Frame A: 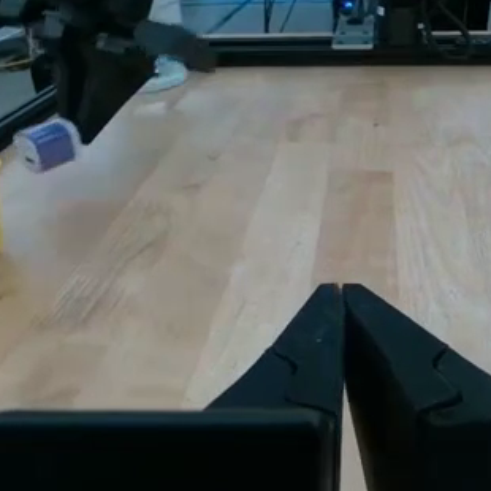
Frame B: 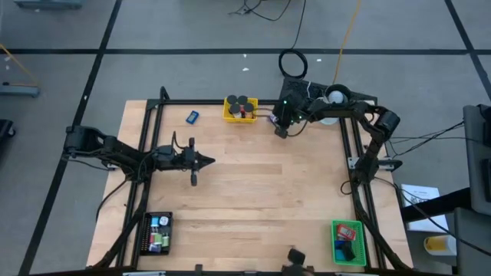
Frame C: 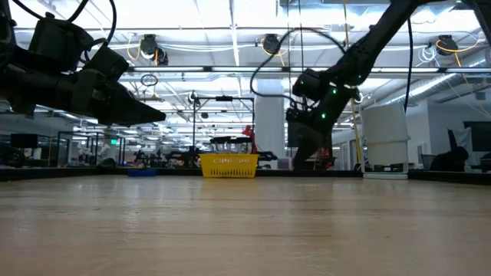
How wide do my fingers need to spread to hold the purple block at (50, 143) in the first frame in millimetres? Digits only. 46
